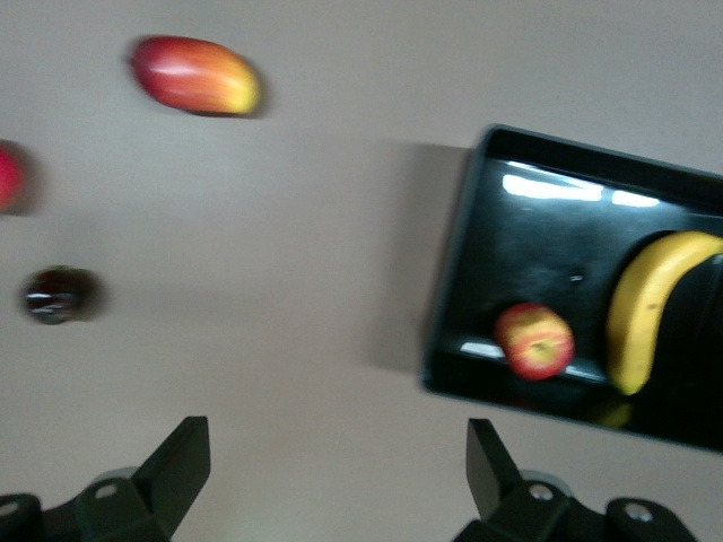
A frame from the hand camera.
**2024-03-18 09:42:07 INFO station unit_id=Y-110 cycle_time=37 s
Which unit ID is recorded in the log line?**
The unit ID recorded is Y-110.

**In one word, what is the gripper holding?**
Nothing

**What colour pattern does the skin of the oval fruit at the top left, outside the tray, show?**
Red blending into yellow

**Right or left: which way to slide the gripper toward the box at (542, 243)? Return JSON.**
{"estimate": "right"}

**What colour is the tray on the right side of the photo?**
The tray is black.

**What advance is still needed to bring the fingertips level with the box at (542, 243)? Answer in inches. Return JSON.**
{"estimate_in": 12.4}

